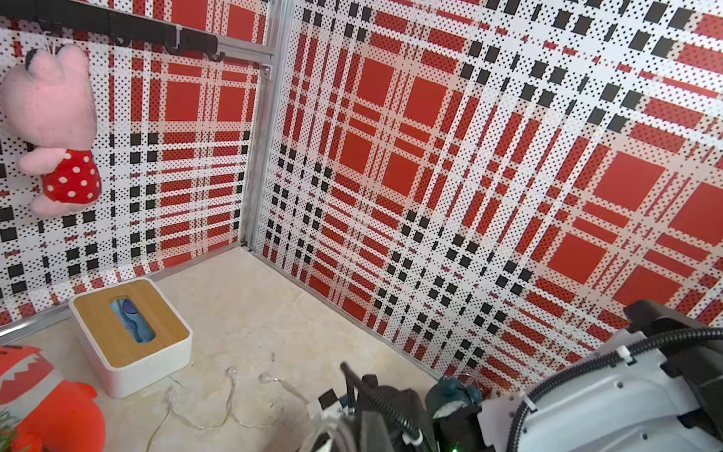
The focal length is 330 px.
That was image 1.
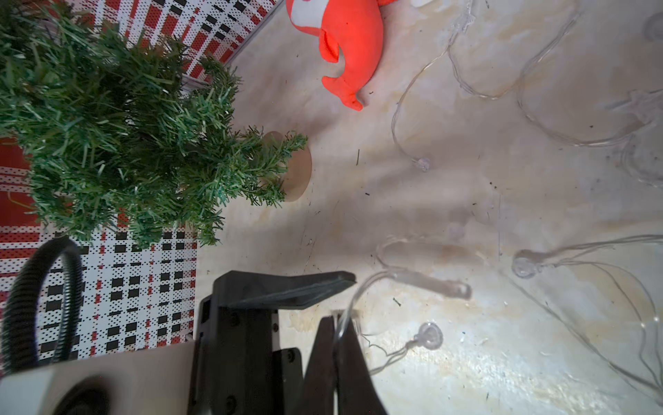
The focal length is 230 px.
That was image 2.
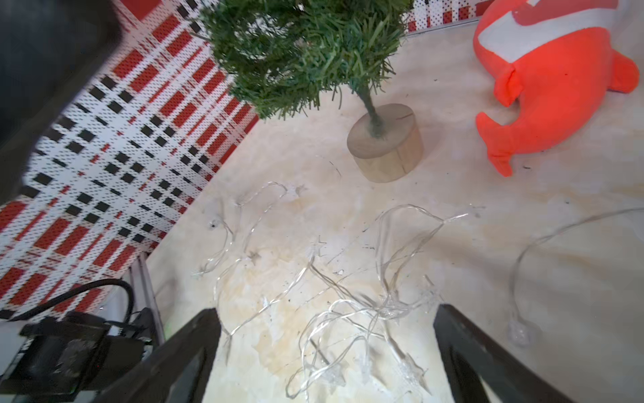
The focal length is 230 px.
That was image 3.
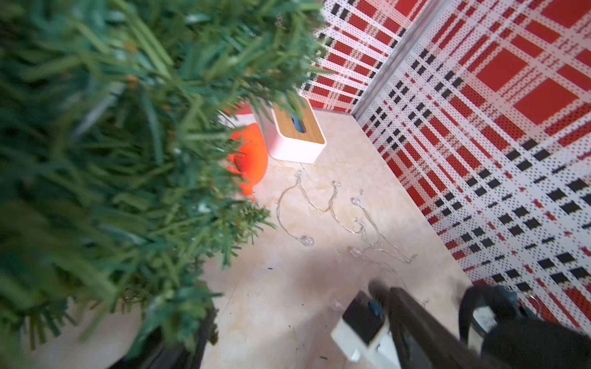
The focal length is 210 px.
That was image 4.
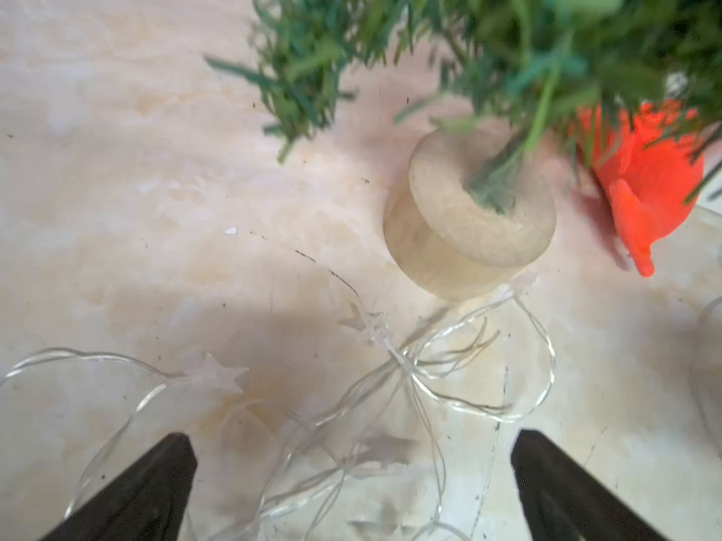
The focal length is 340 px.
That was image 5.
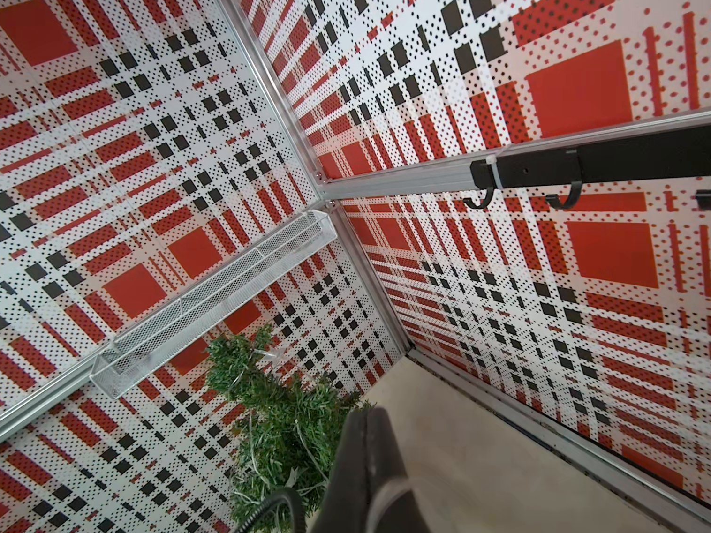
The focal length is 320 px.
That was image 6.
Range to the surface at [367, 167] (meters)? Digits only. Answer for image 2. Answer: 0.319
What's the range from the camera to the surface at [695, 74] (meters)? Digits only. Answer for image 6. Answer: 0.187
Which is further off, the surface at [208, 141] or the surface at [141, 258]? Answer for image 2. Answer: surface at [141, 258]
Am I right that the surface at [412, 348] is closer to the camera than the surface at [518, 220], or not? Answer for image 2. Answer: No.
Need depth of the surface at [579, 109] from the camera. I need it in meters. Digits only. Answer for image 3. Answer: 0.204
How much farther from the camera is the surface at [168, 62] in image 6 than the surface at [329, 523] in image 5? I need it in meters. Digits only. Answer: 0.393
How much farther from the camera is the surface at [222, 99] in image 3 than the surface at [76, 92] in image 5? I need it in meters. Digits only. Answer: 0.419
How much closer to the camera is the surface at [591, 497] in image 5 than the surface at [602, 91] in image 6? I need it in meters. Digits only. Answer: 0.157
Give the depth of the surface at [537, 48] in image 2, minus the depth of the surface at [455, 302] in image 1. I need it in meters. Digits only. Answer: -0.522
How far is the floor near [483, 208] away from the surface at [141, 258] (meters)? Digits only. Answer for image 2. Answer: 0.799
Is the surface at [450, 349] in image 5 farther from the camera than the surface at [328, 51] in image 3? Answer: Yes.
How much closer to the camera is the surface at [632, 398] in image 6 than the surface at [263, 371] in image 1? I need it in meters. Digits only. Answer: 0.195
